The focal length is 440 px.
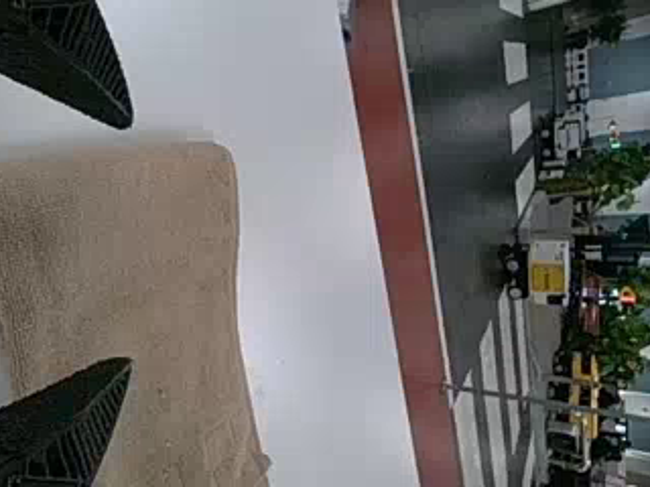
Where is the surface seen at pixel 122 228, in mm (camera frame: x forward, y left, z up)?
(300, 141, 11)

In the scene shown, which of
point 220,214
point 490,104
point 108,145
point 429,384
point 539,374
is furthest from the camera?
point 539,374

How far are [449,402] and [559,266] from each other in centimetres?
239.7

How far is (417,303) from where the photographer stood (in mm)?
3262

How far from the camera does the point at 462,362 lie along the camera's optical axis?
402.6cm

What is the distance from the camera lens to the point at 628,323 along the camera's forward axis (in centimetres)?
954.9

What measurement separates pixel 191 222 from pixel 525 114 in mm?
7689

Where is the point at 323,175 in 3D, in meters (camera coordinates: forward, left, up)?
(0.522, 0.002, 0.081)

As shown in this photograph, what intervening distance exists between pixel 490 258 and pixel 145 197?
504.8 centimetres

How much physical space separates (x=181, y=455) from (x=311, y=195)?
29.1 cm

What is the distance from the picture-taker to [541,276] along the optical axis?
5226mm

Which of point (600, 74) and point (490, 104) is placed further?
point (600, 74)

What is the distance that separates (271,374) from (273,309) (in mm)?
66

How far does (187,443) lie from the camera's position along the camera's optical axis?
0.35 m

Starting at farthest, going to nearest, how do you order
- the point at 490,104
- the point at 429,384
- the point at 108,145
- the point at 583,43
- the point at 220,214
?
the point at 583,43 > the point at 490,104 > the point at 429,384 > the point at 220,214 > the point at 108,145

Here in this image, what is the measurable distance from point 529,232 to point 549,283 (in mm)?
1232

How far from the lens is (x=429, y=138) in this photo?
3.38 meters

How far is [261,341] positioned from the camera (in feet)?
1.42

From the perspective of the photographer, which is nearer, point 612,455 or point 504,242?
point 504,242

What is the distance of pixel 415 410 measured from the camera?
3186 millimetres

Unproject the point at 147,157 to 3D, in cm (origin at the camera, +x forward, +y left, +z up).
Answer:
(31.7, 13.1, 6.3)

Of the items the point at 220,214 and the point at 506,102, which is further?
the point at 506,102

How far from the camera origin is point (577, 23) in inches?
461.98
